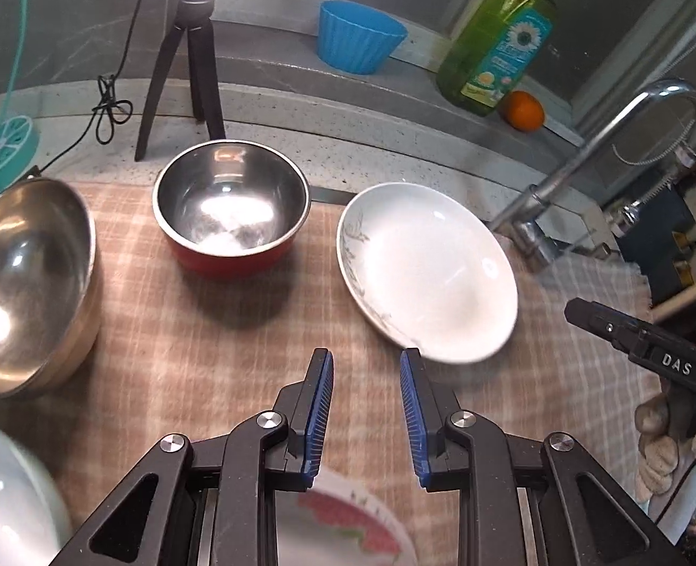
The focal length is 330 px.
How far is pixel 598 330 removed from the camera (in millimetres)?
165

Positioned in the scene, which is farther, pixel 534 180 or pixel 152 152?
pixel 534 180

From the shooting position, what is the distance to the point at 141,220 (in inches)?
9.01

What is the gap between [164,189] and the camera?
19.2 cm

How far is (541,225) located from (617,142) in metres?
0.297

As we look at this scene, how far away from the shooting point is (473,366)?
0.267 meters

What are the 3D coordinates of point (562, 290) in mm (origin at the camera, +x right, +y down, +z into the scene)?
(283, 12, 365)

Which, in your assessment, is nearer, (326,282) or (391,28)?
(326,282)

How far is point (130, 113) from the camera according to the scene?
248 millimetres

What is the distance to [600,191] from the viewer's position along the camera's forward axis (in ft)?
1.638

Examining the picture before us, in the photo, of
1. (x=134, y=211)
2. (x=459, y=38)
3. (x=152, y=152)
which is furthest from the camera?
(x=459, y=38)

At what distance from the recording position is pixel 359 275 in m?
0.266

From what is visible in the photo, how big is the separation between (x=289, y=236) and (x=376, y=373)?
11.8 centimetres

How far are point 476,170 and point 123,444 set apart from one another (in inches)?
21.04

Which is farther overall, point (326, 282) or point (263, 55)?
point (263, 55)

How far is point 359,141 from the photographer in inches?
15.69

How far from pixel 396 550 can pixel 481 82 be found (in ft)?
1.589

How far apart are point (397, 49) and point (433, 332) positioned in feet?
1.318

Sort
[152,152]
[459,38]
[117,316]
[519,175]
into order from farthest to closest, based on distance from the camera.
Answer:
[519,175] > [459,38] > [152,152] > [117,316]

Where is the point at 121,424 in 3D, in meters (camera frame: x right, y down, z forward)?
(-0.151, 0.094, 0.161)

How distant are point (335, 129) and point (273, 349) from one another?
290mm

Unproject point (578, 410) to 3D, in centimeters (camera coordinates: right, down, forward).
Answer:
(26.5, 15.3, 28.8)

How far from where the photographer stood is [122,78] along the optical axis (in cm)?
26.9
